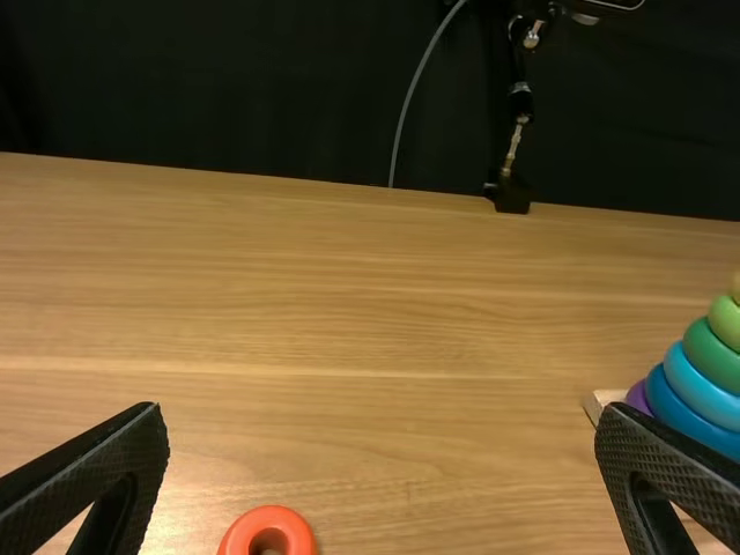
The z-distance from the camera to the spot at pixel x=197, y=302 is 359 millimetres.
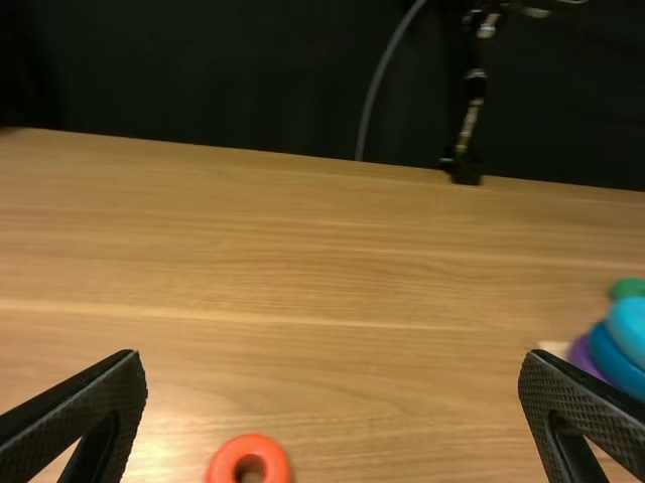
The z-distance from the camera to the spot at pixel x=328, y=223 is 447 millimetres.
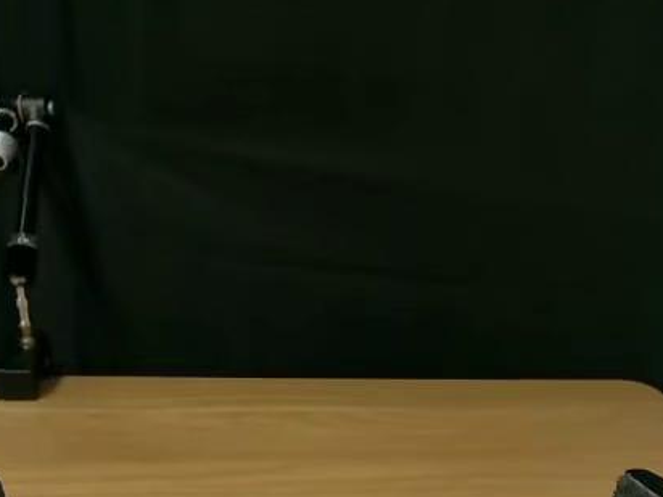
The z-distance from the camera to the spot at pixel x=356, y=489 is 528 millimetres.
